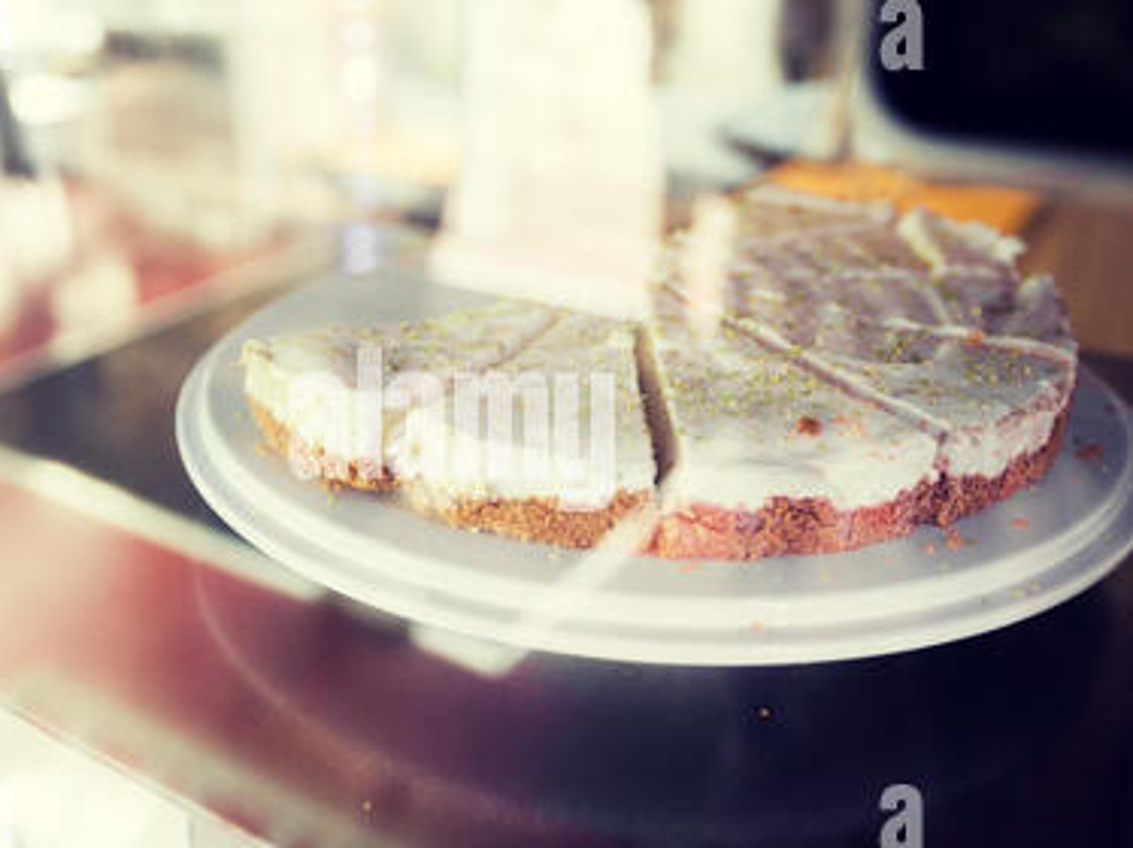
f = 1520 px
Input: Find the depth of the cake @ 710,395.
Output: Its depth is about 46.2 cm.
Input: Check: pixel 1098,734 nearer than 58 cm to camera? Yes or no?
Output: yes
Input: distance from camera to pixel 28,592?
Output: 42.7 cm or so.
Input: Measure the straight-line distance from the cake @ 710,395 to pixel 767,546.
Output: My estimate is 6.2 cm.
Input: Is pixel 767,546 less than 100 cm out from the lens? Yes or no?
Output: yes
